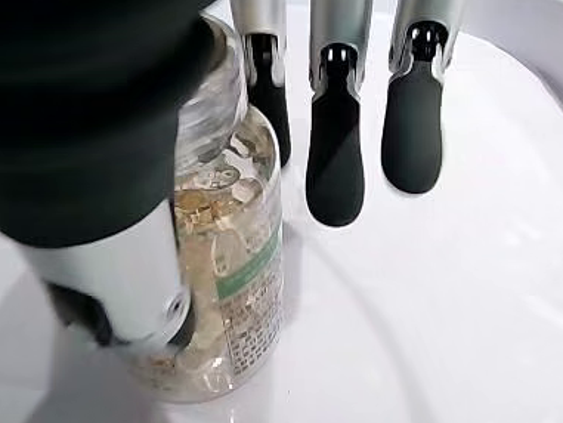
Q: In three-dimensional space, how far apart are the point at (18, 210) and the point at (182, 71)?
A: 1.1 inches
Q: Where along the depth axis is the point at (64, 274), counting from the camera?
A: 2.6 inches
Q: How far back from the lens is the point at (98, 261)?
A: 2.6 inches
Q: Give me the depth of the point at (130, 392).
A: 5.3 inches
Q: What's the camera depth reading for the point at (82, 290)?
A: 2.7 inches
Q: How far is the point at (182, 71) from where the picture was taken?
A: 2.0 inches
